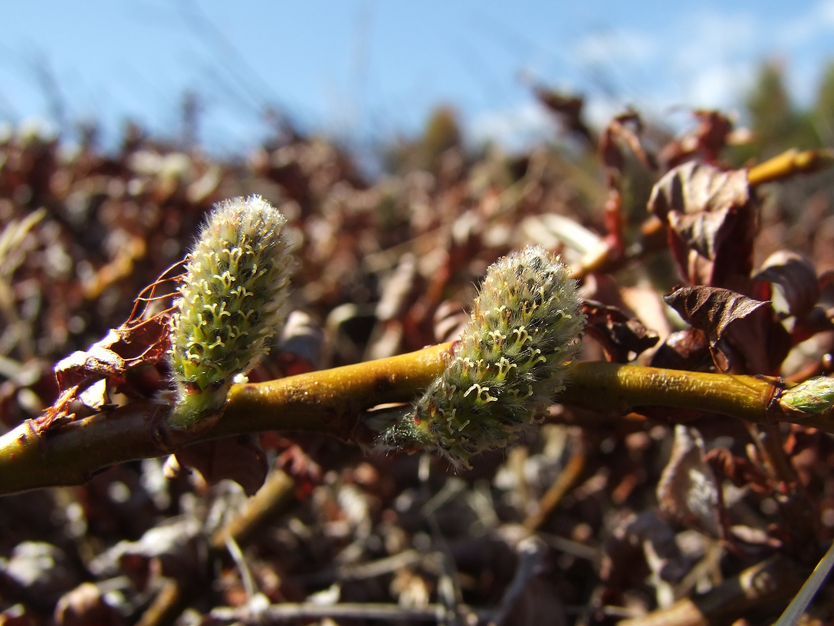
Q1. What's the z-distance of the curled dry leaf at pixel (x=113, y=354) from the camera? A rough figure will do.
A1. About 10 centimeters

